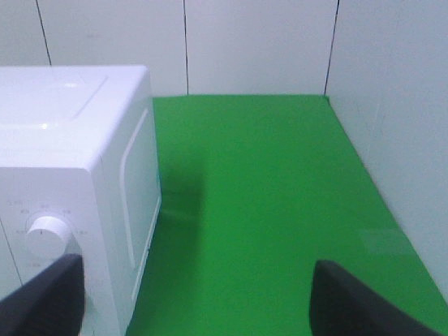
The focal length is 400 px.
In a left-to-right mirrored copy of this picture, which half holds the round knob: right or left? right
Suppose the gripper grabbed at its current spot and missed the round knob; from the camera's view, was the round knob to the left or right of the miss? left
